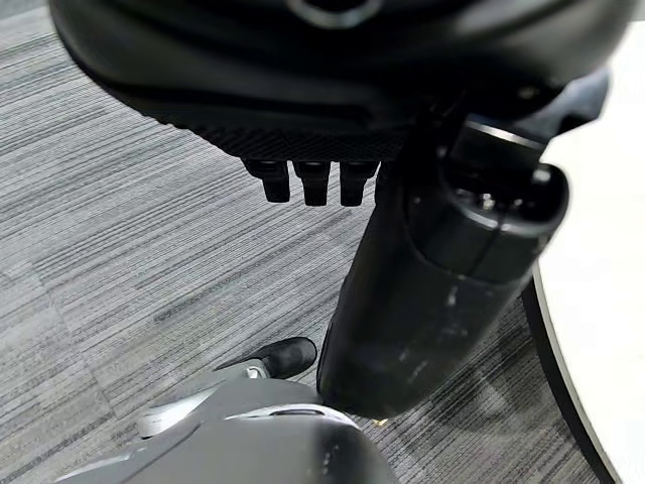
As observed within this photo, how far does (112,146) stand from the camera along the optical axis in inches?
24.71

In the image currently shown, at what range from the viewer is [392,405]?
0.075 meters

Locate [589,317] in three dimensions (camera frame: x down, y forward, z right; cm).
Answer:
(5.5, 27.8, 22.8)

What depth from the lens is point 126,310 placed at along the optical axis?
0.555 m

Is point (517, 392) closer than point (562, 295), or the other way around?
point (562, 295)

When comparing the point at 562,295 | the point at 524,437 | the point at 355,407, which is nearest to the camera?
the point at 355,407

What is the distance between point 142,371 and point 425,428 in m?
0.530

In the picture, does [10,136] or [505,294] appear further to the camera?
[10,136]

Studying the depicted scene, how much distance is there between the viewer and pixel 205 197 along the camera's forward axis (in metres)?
0.628

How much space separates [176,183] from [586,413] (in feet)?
2.345

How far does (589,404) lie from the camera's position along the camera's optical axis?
26.3 centimetres

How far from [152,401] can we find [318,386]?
0.578 meters

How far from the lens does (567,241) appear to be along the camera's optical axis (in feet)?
0.961

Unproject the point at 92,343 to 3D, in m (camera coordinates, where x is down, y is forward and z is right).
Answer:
(0.152, 0.535, -0.431)

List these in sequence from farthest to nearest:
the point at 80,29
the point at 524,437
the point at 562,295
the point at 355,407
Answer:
1. the point at 524,437
2. the point at 562,295
3. the point at 355,407
4. the point at 80,29

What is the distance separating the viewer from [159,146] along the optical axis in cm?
64.2

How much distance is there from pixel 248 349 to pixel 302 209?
30.2cm

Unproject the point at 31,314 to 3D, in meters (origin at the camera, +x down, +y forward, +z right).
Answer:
(0.100, 0.529, -0.537)

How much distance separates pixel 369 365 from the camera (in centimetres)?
7.0

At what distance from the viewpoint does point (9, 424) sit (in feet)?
1.600

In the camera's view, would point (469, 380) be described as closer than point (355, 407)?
No

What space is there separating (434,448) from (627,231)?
489 mm

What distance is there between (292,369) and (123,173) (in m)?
0.516
